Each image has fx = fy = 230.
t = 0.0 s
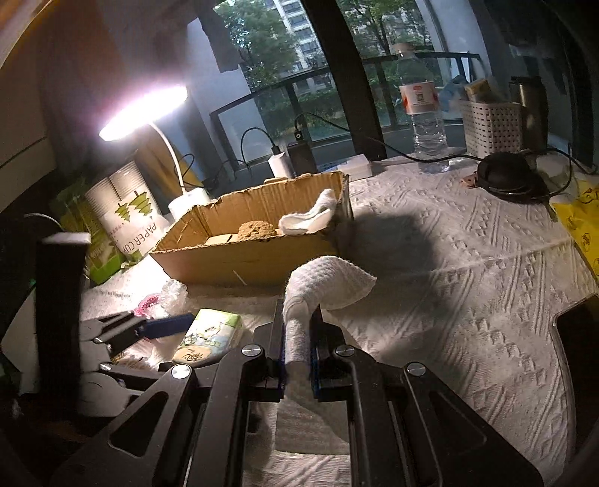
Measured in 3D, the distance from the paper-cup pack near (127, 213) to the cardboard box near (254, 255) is 15.6 inches.
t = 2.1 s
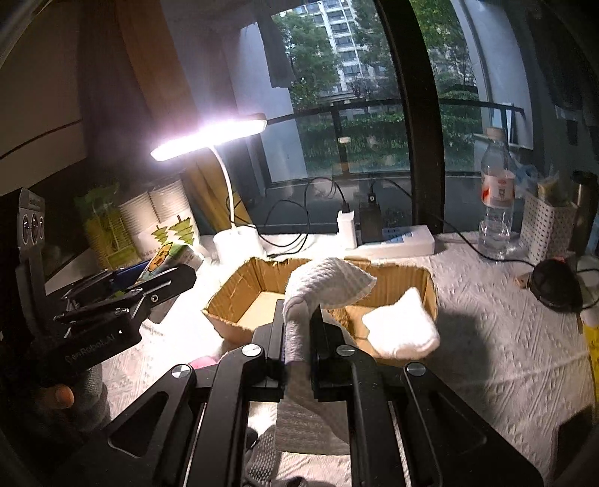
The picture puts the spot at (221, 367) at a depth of 2.7 inches.
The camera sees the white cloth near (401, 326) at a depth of 7.4 inches.
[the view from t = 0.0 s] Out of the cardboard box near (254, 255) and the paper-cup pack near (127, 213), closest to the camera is the cardboard box.
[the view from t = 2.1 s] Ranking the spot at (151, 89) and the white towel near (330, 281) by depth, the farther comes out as the spot at (151, 89).
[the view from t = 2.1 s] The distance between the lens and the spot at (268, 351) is 3.3 inches.
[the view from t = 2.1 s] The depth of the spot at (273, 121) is 20.5 inches.
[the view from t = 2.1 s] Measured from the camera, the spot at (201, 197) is 20.8 inches away.
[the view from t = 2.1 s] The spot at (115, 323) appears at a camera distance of 3.3 inches.
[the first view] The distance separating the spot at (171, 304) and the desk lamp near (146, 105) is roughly 11.4 inches.
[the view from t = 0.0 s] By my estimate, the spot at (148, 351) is 8.3 inches from the camera.
